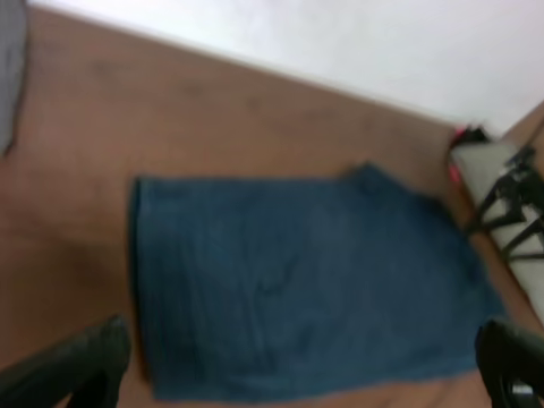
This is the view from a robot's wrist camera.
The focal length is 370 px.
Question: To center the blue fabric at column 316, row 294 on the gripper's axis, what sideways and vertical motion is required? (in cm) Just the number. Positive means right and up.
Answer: (1.3, -19.9)

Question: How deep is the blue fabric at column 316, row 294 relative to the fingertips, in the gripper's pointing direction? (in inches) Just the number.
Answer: 10.1

